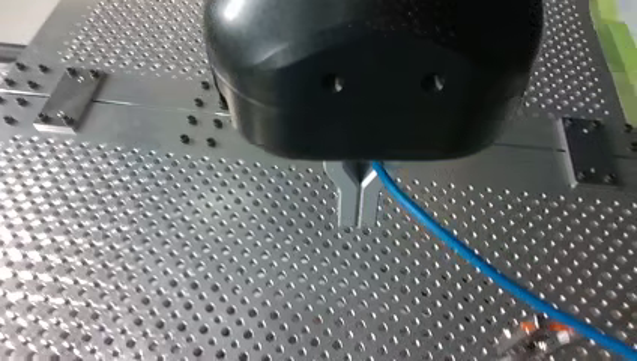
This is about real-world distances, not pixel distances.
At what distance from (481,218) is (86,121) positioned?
466mm

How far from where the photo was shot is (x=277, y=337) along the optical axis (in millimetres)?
411

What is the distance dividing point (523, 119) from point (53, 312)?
554 mm

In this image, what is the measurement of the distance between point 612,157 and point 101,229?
1.888 feet

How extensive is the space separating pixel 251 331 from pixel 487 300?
22.4cm

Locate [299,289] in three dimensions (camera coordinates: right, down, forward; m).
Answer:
(-0.023, 0.090, 0.436)

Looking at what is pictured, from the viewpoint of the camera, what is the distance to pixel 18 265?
1.439ft

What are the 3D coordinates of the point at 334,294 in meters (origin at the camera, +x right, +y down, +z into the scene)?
(0.010, 0.095, 0.435)

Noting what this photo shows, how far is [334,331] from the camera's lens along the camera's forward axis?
0.415 metres

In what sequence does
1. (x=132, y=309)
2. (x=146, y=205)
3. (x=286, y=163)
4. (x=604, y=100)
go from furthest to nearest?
(x=604, y=100), (x=286, y=163), (x=146, y=205), (x=132, y=309)

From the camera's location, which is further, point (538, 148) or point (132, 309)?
point (538, 148)

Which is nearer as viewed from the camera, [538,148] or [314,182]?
[314,182]

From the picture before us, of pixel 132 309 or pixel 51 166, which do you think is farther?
pixel 51 166

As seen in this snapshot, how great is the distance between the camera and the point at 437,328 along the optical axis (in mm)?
421

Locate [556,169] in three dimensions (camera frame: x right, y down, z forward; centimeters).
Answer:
(26.8, -3.0, 52.7)

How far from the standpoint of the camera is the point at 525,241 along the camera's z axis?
47.3 centimetres

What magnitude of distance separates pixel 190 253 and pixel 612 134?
513mm

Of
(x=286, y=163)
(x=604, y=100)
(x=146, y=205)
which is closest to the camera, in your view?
(x=146, y=205)

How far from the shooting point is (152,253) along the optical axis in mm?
455

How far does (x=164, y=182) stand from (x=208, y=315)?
161mm

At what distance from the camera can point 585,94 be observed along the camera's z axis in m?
0.596

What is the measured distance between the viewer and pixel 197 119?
1.809ft

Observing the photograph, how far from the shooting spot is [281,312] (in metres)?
0.424
